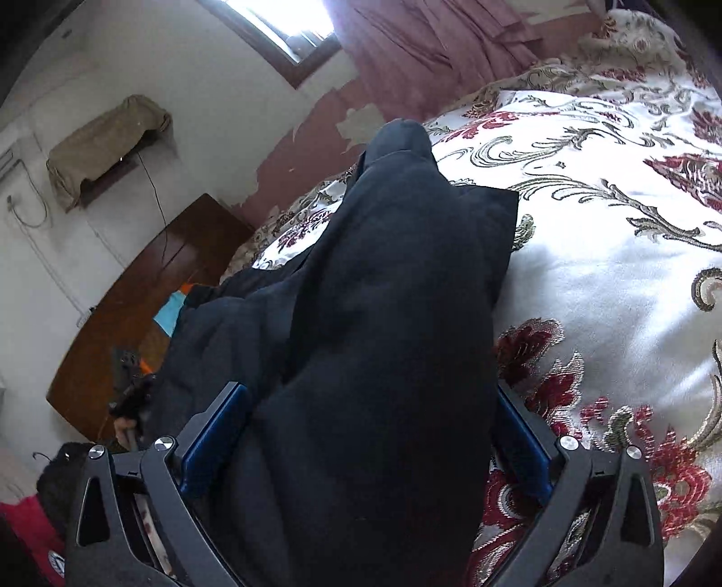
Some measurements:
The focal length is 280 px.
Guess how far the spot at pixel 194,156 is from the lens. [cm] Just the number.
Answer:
127.5
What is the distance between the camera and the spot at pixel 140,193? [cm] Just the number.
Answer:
111.4
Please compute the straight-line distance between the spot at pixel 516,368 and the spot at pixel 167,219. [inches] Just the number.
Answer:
66.4
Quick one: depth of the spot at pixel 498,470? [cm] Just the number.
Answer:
7.9
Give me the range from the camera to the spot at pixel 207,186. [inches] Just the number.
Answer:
56.6
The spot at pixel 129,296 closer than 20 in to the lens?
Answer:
no
